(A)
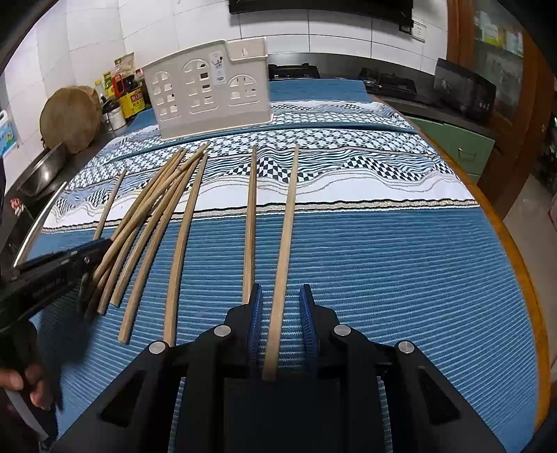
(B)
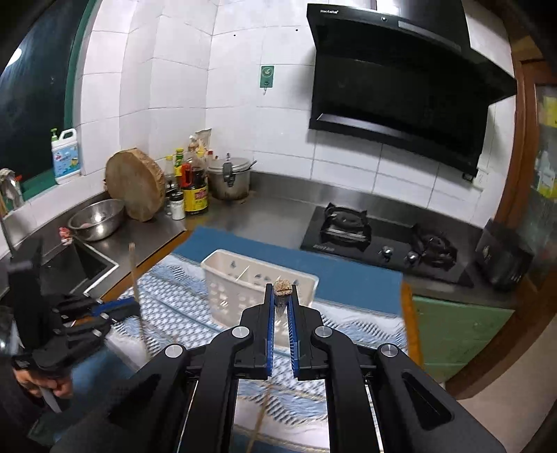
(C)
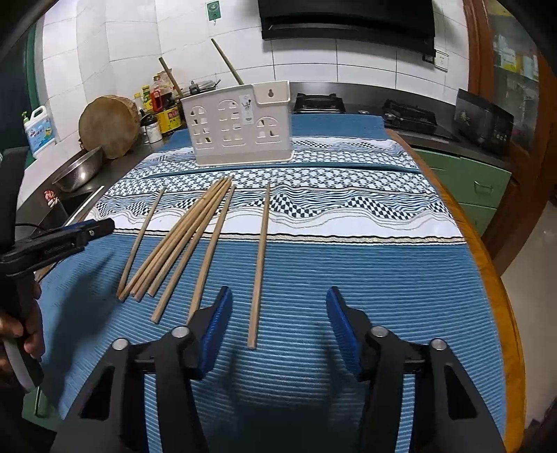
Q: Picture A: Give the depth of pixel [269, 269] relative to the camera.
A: around 5.6 inches
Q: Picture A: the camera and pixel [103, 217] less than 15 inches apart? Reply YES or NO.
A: YES
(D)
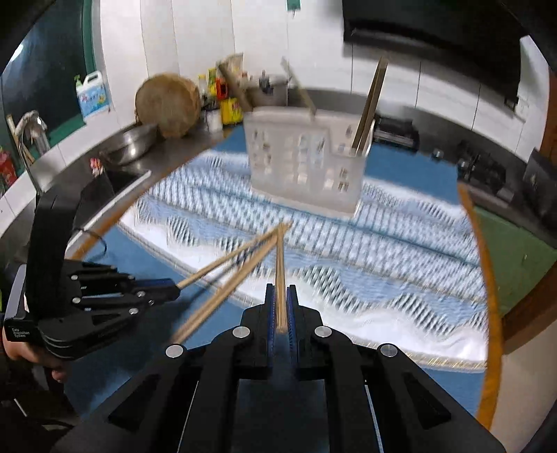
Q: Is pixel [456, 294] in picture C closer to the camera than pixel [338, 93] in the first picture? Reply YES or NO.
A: YES
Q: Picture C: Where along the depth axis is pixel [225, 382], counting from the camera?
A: around 5.2 inches
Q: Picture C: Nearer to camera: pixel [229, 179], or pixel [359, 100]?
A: pixel [229, 179]
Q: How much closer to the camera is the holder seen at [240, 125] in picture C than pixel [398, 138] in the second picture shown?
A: 18.4 inches
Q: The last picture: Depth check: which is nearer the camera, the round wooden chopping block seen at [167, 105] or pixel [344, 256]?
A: pixel [344, 256]
